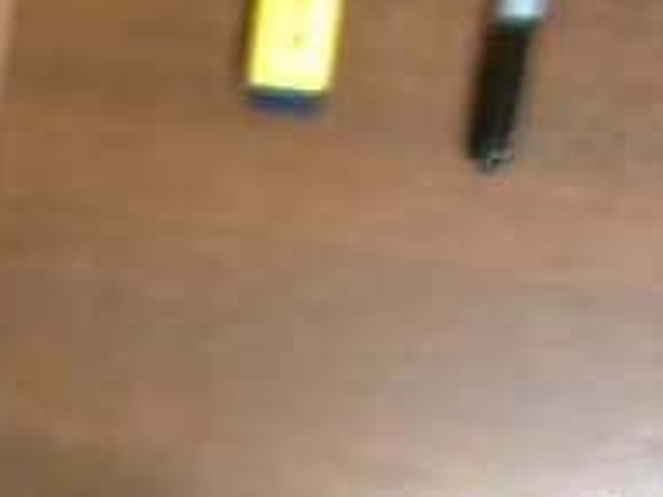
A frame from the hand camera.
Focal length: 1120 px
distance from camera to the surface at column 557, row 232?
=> 39.6 centimetres.
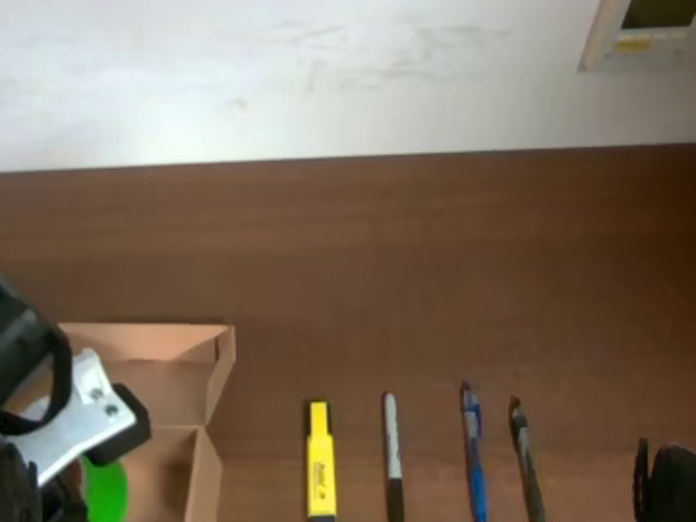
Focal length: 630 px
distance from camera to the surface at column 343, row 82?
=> 75.7 centimetres.
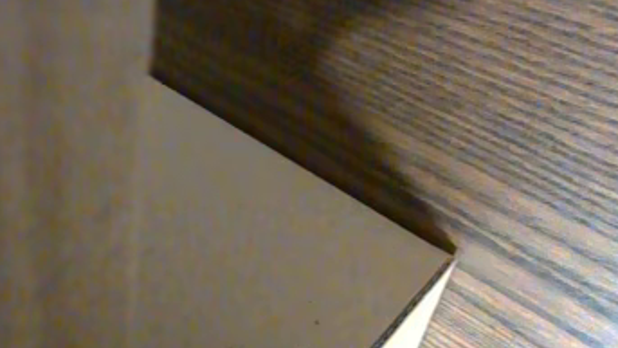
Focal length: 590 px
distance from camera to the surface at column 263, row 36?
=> 14.1 centimetres.
